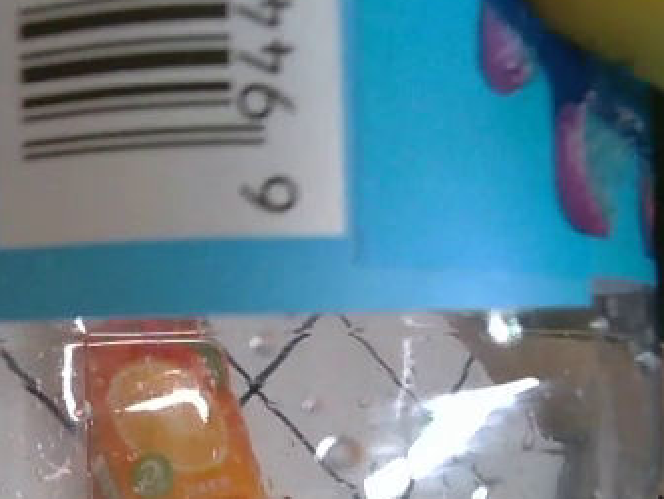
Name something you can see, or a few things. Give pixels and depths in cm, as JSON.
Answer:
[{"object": "blue label", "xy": [213, 58], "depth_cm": 5.1}]

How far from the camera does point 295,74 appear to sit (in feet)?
0.17

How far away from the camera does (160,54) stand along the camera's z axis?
51 millimetres

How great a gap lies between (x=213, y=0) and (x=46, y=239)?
0.74 inches

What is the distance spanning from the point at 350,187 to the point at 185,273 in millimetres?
13

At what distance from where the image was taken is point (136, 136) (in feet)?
0.17

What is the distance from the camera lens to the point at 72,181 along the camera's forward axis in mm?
51

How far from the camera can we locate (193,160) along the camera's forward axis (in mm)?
51

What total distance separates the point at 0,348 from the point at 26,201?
1.1cm

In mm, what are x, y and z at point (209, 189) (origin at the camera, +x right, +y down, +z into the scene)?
(-8, -4, 51)

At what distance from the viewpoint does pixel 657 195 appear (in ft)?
0.47

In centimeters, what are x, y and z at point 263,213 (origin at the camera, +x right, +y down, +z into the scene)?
(-0.5, -0.2, 5.2)

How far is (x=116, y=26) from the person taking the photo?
0.05 metres

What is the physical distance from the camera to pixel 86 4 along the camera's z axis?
0.05m
